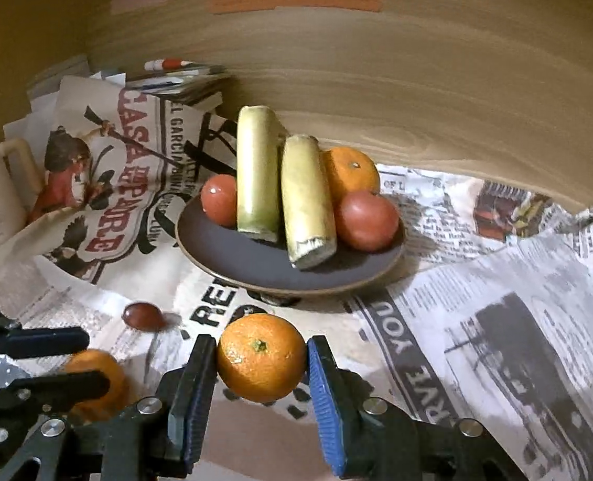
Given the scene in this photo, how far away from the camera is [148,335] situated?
19.9 centimetres

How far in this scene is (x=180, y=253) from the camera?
264 millimetres

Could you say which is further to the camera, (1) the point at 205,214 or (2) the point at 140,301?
(1) the point at 205,214

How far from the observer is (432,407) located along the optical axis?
0.161 metres

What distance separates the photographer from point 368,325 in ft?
0.684

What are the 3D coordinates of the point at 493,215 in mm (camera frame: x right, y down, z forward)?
(232, -34, 330)

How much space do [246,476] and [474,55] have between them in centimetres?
40.2

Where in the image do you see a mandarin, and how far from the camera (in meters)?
(260, 357), 0.103 meters

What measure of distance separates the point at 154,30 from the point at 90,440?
485 millimetres

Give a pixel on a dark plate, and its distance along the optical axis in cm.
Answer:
(268, 271), 23.5 cm

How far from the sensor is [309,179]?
0.243 meters

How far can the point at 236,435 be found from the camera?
146mm

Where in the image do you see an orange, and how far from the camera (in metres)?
(352,171), 0.274 metres

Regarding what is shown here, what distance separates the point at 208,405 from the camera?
8.7 cm

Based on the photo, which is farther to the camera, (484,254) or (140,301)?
(484,254)

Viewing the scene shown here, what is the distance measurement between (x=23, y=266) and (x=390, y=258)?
1.085 feet

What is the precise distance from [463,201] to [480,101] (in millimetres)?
119

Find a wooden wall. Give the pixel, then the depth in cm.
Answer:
(373, 72), 32.0 cm

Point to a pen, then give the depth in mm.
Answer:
(169, 64), 366 mm

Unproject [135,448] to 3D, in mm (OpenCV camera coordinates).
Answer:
(-34, 45, 53)

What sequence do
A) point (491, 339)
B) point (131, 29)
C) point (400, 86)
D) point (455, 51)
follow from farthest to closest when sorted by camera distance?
1. point (131, 29)
2. point (400, 86)
3. point (455, 51)
4. point (491, 339)

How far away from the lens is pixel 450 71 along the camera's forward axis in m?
0.286
